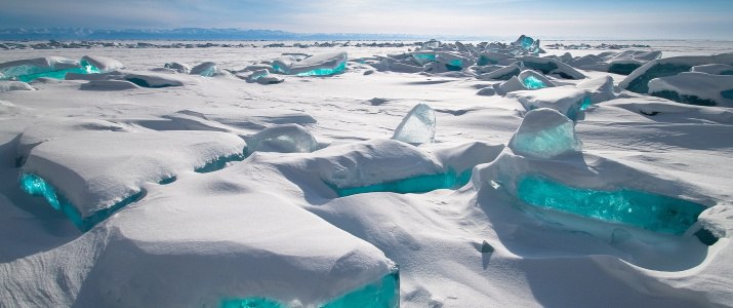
Q1. how far is it the blue ice shard at (611, 204) to the snow-covered ice block at (121, 164)
No need to be exact.
A1. 268 cm

Q2. Between the spot at pixel (559, 187) and the spot at pixel (673, 216), how far is it? No need to be exact.
A2. 57 cm

Q3. How far into the scene is the blue ice shard at (611, 204), counting from the camera? No need to be exact.
A3. 271 cm

Q4. Estimate the distance between the camera and the snow-covered ice block at (121, 164). No need to be exact.
A4. 264 cm

Q5. The spot at pixel (693, 231) and the spot at pixel (455, 179): distance? No need to be exact.
A5. 138 cm

Q6. Find the distance between the spot at pixel (673, 216) and the camera. No need to be exact.
A6. 258 cm

Q7. Would you say the spot at pixel (693, 231) or the spot at pixel (455, 179) is farther from the camera?
A7. The spot at pixel (455, 179)

